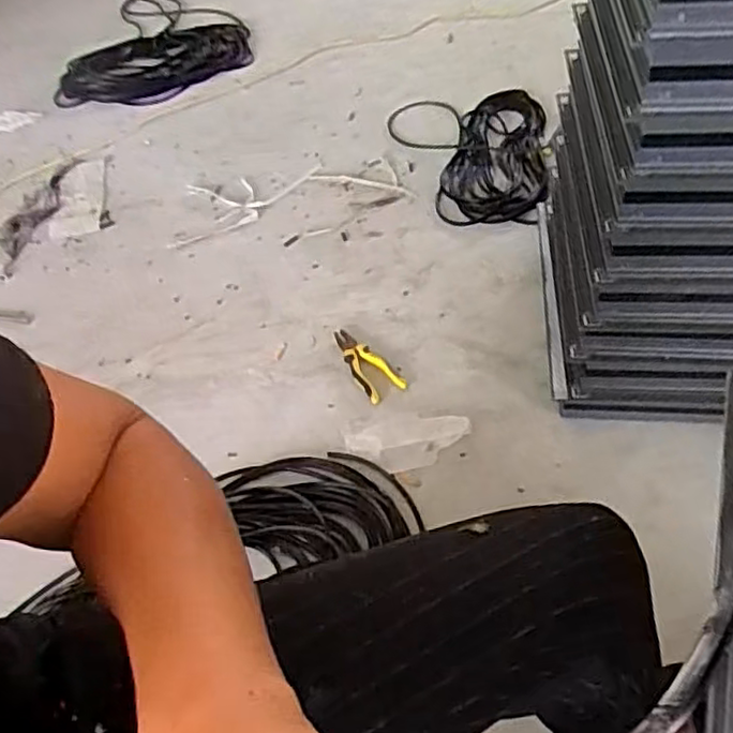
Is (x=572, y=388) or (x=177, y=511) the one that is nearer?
(x=177, y=511)

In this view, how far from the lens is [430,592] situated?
47.0cm

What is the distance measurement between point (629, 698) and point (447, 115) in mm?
1504

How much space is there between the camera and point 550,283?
1.29 metres

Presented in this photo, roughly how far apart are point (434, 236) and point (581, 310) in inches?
21.13

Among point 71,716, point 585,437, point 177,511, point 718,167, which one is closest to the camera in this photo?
point 177,511

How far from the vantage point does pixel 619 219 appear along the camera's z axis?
89.4 cm

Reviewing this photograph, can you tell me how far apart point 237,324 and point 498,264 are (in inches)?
20.99

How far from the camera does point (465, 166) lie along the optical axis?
1.69 m

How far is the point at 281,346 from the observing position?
1337 mm

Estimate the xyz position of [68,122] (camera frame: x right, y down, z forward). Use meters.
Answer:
(-0.788, -0.643, 1.894)

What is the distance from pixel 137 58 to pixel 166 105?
11.04 inches

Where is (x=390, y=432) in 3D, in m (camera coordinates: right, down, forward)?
(0.040, 0.108, 1.179)

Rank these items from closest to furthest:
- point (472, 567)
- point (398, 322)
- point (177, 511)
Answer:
point (177, 511)
point (472, 567)
point (398, 322)

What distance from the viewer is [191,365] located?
4.406 ft

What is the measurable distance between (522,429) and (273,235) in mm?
699

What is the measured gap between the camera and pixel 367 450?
116.1 centimetres

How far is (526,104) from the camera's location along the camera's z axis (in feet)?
5.91

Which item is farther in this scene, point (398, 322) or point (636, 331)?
point (398, 322)

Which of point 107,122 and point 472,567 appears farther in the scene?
point 107,122

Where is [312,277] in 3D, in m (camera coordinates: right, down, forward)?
(-0.110, -0.182, 1.457)

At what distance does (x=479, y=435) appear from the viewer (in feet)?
3.85

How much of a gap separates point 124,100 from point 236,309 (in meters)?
0.84
